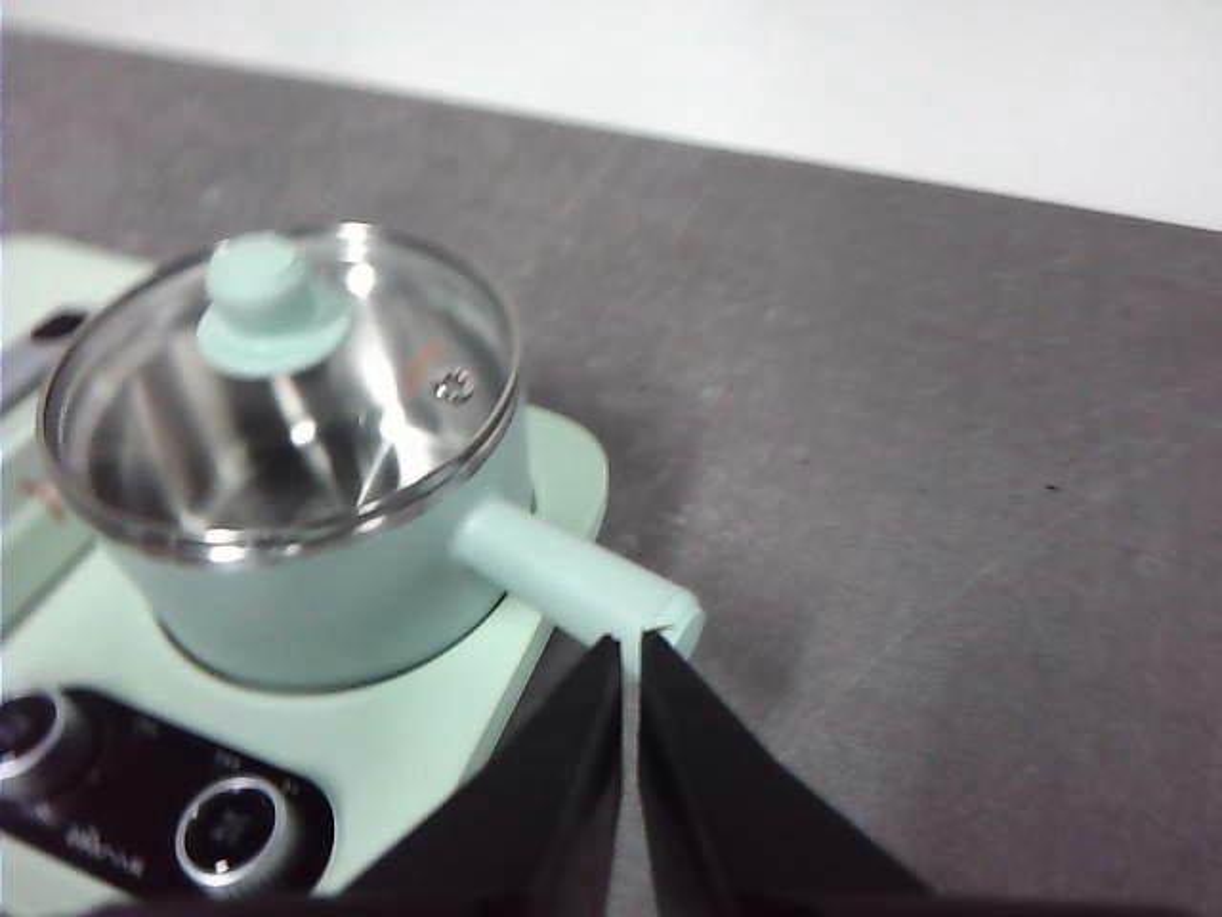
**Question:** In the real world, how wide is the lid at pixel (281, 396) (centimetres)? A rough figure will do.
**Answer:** It's about 10 cm across.

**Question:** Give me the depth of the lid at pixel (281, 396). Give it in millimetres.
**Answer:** 277 mm.

